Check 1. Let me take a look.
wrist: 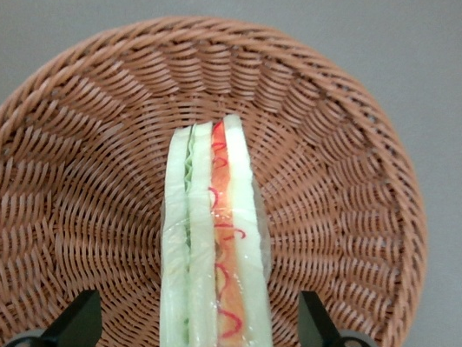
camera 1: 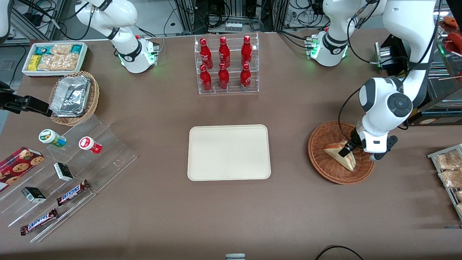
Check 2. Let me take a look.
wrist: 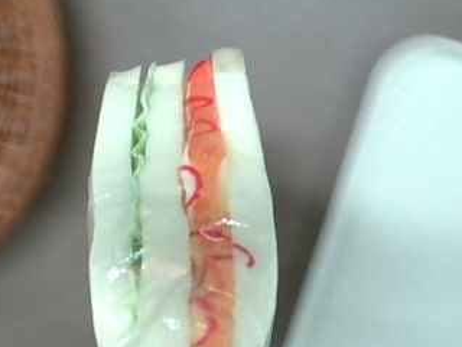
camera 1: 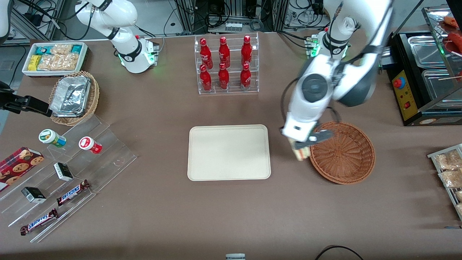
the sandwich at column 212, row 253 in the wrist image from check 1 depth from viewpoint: 6.1 inches
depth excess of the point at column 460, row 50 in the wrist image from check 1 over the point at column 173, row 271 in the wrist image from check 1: 4.3 inches
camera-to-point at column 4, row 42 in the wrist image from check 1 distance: 9.7 inches
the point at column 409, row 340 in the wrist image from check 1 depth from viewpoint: 11.0 inches
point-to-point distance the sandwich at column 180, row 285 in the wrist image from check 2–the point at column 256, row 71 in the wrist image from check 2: 9.3 inches
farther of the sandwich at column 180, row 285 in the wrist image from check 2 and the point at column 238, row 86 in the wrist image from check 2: the point at column 238, row 86 in the wrist image from check 2
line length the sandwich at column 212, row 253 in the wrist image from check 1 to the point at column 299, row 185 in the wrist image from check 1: 4.4 inches
